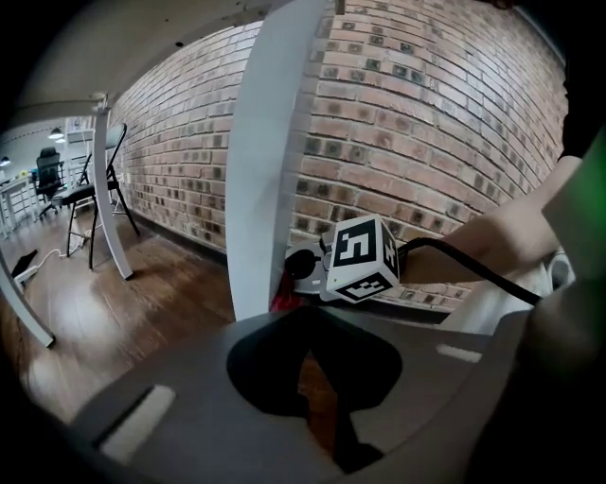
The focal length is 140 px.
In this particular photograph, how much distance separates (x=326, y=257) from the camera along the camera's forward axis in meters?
0.198

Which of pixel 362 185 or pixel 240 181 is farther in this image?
pixel 362 185

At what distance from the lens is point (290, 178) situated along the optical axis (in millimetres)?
120

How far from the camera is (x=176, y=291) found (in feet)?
1.435

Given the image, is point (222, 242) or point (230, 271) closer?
point (230, 271)

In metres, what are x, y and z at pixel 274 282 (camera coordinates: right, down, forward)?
(-0.034, 0.048, 0.148)

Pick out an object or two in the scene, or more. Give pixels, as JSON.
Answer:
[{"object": "cloth", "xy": [281, 302]}, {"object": "chair", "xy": [78, 195]}]

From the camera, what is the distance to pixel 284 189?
10.9 centimetres

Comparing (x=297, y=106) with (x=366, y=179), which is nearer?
(x=297, y=106)

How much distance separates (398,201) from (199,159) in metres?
0.739

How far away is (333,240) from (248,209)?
0.119m

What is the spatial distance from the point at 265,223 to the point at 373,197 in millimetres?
372

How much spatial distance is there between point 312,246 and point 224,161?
0.468 m

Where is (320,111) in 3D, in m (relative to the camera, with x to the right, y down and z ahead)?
(0.041, -0.355, 0.322)

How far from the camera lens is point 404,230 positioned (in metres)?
0.393

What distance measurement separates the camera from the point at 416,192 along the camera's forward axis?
0.344m

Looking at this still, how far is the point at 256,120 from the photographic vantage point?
0.076 metres

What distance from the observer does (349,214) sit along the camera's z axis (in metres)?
0.417
